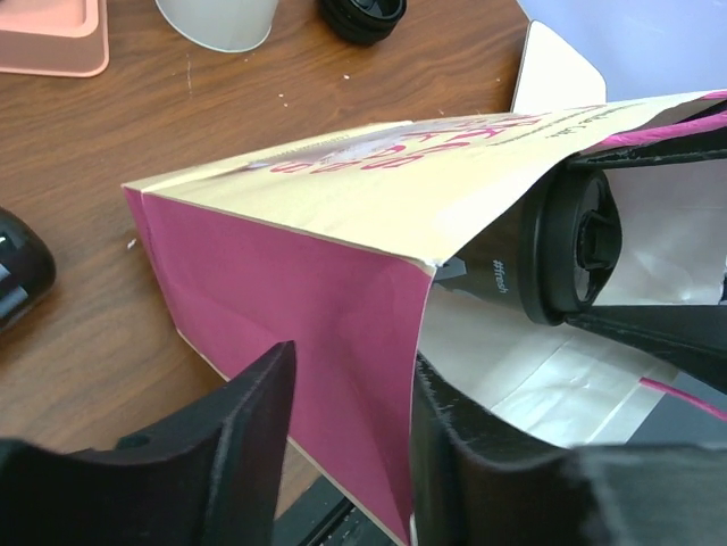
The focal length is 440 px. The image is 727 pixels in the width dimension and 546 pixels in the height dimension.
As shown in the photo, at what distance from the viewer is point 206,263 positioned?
0.652 ft

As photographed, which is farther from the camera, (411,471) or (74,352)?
(74,352)

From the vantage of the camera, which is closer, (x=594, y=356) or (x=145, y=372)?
(x=594, y=356)

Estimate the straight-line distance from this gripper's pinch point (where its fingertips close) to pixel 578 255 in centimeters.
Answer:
12.3

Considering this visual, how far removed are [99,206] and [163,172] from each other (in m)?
0.054

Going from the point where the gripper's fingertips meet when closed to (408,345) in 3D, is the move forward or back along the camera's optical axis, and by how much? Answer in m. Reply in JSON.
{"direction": "back", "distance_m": 0.044}

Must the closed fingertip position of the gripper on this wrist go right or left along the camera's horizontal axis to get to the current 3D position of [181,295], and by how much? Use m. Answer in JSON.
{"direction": "left", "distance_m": 0.103}

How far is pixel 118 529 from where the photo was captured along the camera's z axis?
0.153 feet

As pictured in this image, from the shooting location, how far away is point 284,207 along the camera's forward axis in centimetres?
14.3

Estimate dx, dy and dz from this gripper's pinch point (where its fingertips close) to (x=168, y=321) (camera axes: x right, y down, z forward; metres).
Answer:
(-0.140, 0.008, 0.176)

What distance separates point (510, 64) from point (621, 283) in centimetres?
47.4

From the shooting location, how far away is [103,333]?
30.3 centimetres

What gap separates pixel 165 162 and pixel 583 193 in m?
0.310

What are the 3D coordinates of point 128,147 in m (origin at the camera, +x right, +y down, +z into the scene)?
(-0.189, -0.101, 0.344)

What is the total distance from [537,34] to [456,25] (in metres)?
0.122

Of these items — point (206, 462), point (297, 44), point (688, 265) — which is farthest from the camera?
point (297, 44)

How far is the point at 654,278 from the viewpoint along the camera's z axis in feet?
0.761

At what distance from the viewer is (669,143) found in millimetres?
171

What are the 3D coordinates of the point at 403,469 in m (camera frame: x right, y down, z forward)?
(0.009, 0.052, 0.119)

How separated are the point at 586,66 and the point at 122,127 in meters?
0.615

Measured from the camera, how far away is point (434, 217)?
0.354ft

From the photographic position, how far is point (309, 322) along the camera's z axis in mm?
139

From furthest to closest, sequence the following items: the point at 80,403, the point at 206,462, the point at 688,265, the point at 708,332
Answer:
the point at 80,403 > the point at 688,265 > the point at 708,332 > the point at 206,462

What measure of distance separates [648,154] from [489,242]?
73mm

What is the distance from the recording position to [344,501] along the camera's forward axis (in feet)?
1.140

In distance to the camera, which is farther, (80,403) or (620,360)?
(80,403)

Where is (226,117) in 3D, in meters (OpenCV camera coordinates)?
(-0.127, -0.140, 0.389)
